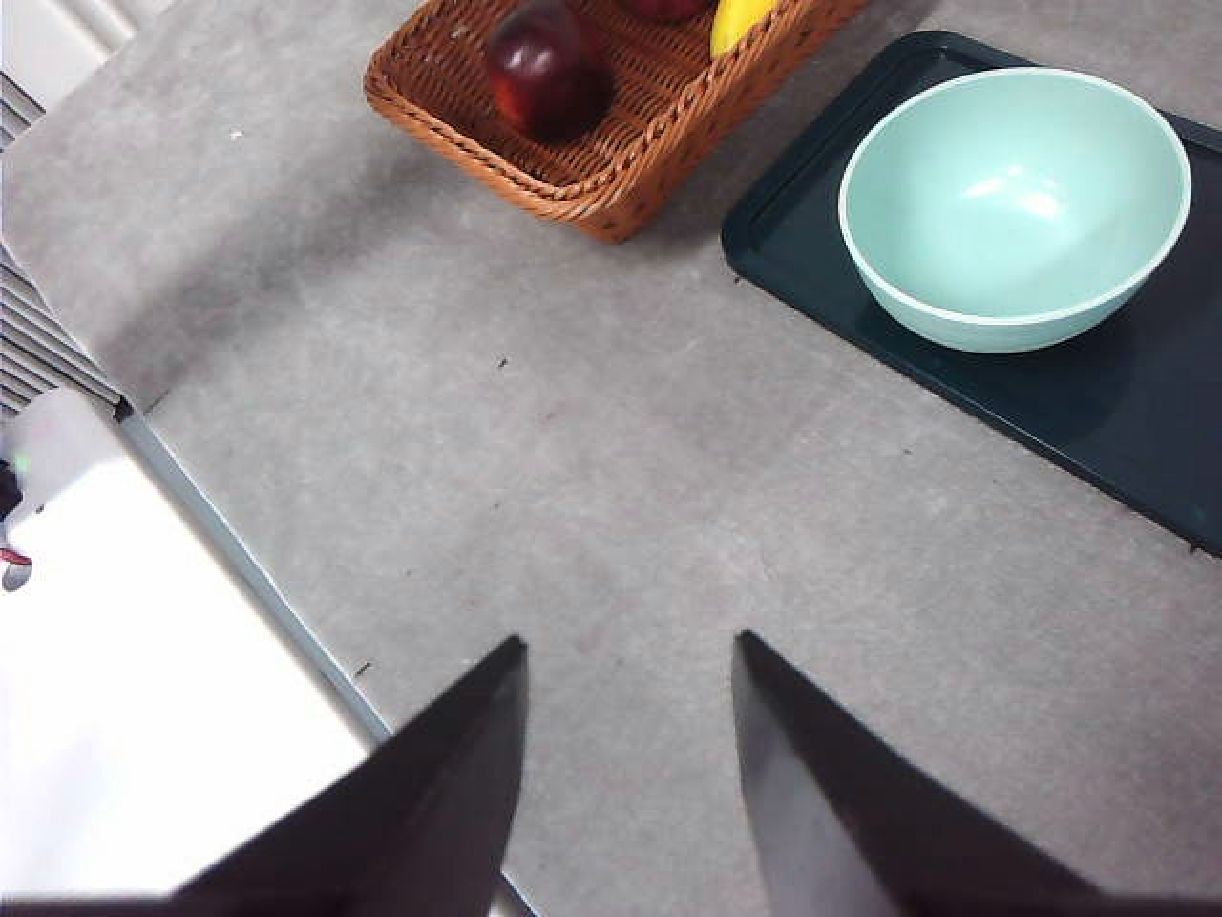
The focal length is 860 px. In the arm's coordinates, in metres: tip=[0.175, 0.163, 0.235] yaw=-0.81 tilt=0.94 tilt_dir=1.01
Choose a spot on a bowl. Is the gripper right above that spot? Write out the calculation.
Bowl: at (1016, 199)
Spot straight below the gripper: (820, 837)
Gap right in the image: about 0.113 m
Gap up in the image: about 0.248 m
Image right, in the arm's axes = (cos(yaw), sin(yaw)) = (cos(-0.81), sin(-0.81)) = (0.689, -0.724)
Image up, in the arm's axes = (-sin(yaw), cos(yaw)) = (0.724, 0.689)
Move = gap right * image right + gap up * image up = 0.113 * (0.689, -0.724) + 0.248 * (0.724, 0.689) = (0.257, 0.089) m
Goal = tip + move = (0.175, 0.163) + (0.257, 0.089) = (0.432, 0.252) m
Length of the move = sqrt(0.257^2 + 0.089^2) = 0.272 m
Lined up (within 0.02 m)? 0.272 >= 0.02, so no
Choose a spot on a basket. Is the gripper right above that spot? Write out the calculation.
Basket: at (604, 182)
Spot straight below the gripper: (820, 837)
Gap right in the image: about -0.057 m
Gap up in the image: about 0.258 m
Image right, in the arm's axes = (cos(yaw), sin(yaw)) = (cos(-0.81), sin(-0.81)) = (0.689, -0.724)
Image up, in the arm's axes = (-sin(yaw), cos(yaw)) = (0.724, 0.689)
Move = gap right * image right + gap up * image up = -0.057 * (0.689, -0.724) + 0.258 * (0.724, 0.689) = (0.148, 0.219) m
Goal = tip + move = (0.175, 0.163) + (0.148, 0.219) = (0.323, 0.382) m
Length of the move = sqrt(0.148^2 + 0.219^2) = 0.264 m
Lined up (within 0.02 m)? 0.264 >= 0.02, so no
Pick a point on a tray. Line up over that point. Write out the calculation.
Tray: at (1117, 402)
Spot straight below the gripper: (820, 837)
Gap right in the image: about 0.130 m
Gap up in the image: about 0.150 m
Image right, in the arm's axes = (cos(yaw), sin(yaw)) = (cos(-0.81), sin(-0.81)) = (0.689, -0.724)
Image up, in the arm's axes = (-sin(yaw), cos(yaw)) = (0.724, 0.689)
Move = gap right * image right + gap up * image up = 0.130 * (0.689, -0.724) + 0.150 * (0.724, 0.689) = (0.198, 0.009) m
Goal = tip + move = (0.175, 0.163) + (0.198, 0.009) = (0.373, 0.172) m
Length of the move = sqrt(0.198^2 + 0.009^2) = 0.198 m
Lined up to begin with (within 0.02 m)? 0.198 >= 0.02, so no
